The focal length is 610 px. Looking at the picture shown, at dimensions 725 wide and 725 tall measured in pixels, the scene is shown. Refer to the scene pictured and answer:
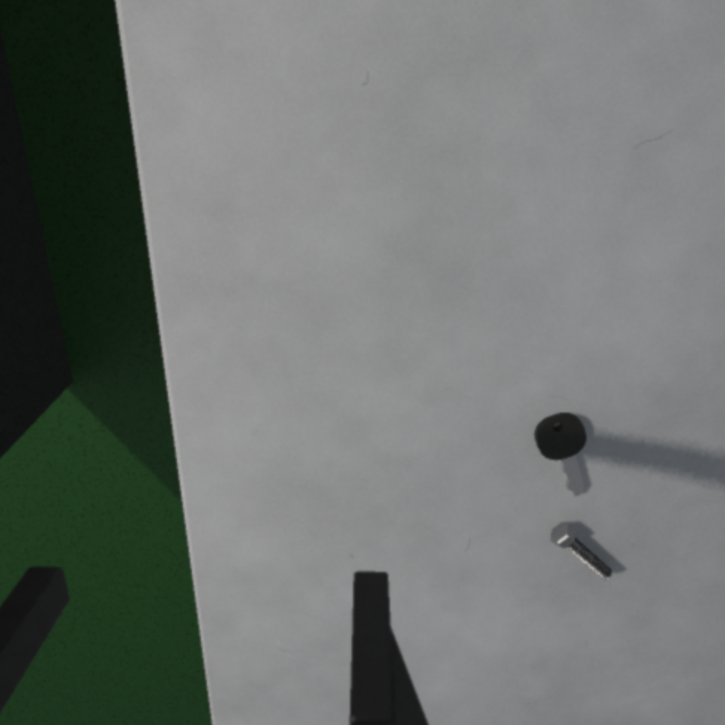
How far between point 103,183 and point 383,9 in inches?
29.21

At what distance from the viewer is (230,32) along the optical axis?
0.185m

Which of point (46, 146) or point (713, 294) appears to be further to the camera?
point (46, 146)

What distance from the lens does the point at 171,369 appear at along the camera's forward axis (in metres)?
0.229

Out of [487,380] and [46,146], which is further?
[46,146]

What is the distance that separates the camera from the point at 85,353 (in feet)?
3.023

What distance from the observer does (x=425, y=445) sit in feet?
0.803

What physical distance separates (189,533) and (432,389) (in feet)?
0.400

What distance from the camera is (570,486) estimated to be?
0.250 meters

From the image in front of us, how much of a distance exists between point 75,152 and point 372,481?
74.5 cm

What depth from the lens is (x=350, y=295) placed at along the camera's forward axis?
0.219 metres

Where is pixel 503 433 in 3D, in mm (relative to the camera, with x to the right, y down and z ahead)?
(57, 29, 243)

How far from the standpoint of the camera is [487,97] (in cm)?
19.3

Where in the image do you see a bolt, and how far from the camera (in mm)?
[579, 550], 259 mm

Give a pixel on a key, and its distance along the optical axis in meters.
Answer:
[563, 445], 0.242 meters

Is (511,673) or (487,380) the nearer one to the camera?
(487,380)

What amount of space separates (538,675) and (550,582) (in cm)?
6.1

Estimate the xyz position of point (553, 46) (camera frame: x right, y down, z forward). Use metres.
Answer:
(0.058, -0.097, 0.187)

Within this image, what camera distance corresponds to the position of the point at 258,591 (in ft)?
0.901
